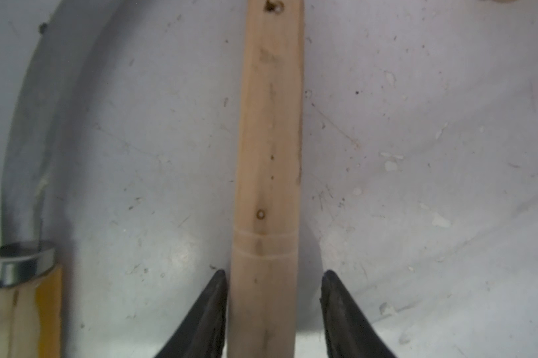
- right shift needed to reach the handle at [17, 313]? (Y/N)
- N
